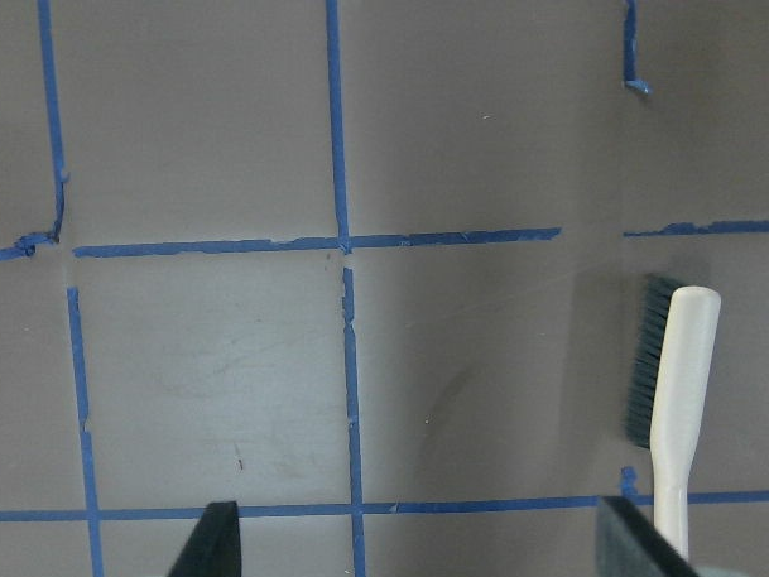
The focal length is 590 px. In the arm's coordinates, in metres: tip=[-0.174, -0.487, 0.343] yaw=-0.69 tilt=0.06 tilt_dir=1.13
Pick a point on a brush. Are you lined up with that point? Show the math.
Brush: pixel (681, 405)
Spot straight below the gripper: (391, 347)
Gap right in the picture ≈ 0.227 m
Gap up in the picture ≈ -0.044 m
Picture right, in the arm's axes = (cos(yaw), sin(yaw)) = (cos(-0.69), sin(-0.69)) = (0.771, -0.637)
Picture up, in the arm's axes = (-sin(yaw), cos(yaw)) = (0.637, 0.771)
Move = gap right × picture right + gap up × picture up = 0.227 × (0.771, -0.637) + (-0.044) × (0.637, 0.771) = (0.147, -0.179) m
New position = tip + move = (-0.174, -0.487) + (0.147, -0.179) = (-0.027, -0.666) m
Length of the move = √(0.147² + (-0.179)²) = 0.232 m
Lined up (within 0.02 m)? 0.232 ≥ 0.02, so no
